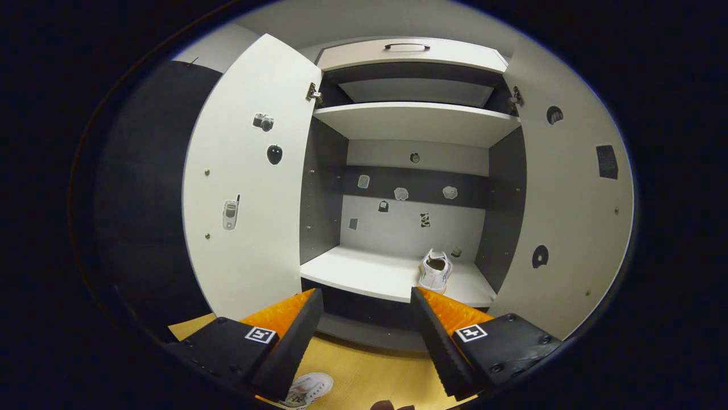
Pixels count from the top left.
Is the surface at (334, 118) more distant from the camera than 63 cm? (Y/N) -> N
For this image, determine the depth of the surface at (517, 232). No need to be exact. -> The surface at (517, 232) is at a depth of 28 cm.
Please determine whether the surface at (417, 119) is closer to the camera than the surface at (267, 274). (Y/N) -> N
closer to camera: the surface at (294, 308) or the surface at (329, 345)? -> Out of the surface at (294, 308) and the surface at (329, 345), closest to the camera is the surface at (294, 308).
